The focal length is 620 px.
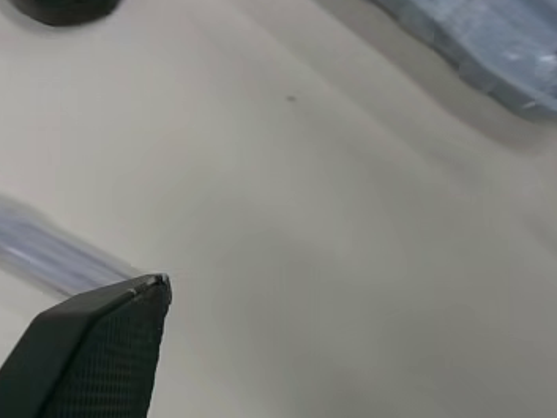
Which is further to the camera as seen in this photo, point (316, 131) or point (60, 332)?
point (316, 131)

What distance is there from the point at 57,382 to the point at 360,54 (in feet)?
0.540

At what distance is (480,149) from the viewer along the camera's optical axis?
19.9 cm

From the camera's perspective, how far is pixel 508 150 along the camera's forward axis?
0.653ft

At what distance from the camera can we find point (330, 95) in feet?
0.665

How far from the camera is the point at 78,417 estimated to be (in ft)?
0.225

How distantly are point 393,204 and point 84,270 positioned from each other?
0.311ft

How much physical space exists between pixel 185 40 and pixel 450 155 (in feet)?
0.306

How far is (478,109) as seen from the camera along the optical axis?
0.202 metres

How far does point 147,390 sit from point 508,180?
0.474 ft

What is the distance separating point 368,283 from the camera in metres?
0.187

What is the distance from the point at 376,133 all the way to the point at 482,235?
4.7 centimetres

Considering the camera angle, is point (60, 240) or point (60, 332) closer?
point (60, 332)

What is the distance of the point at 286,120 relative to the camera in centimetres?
20.0

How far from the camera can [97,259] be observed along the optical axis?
0.612 ft

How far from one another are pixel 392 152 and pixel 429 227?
0.027m

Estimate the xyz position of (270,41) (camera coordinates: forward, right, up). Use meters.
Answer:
(0.207, -0.003, 0.055)

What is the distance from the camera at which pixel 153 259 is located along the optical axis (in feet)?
0.620

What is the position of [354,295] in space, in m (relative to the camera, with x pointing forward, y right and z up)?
(0.186, 0.023, -0.026)

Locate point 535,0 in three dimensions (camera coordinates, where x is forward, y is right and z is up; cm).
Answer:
(20.7, 8.7, 7.1)
